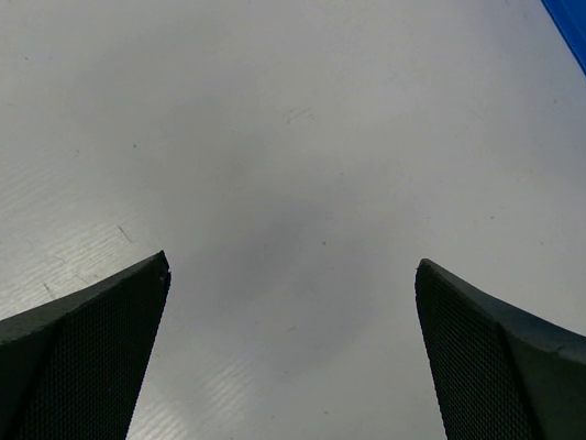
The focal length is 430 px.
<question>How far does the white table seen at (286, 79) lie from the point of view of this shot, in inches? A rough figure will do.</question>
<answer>Depth: 15 inches.</answer>
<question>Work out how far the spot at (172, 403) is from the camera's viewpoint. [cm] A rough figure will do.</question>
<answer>Depth: 33 centimetres.</answer>
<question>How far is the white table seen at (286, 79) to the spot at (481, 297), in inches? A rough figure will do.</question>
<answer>About 12 inches.</answer>
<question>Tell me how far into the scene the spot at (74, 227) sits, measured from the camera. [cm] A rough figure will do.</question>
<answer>About 32 centimetres from the camera.</answer>
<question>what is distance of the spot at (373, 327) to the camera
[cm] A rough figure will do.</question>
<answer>Approximately 38 centimetres.</answer>
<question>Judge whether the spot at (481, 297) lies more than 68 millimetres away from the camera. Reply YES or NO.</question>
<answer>YES</answer>
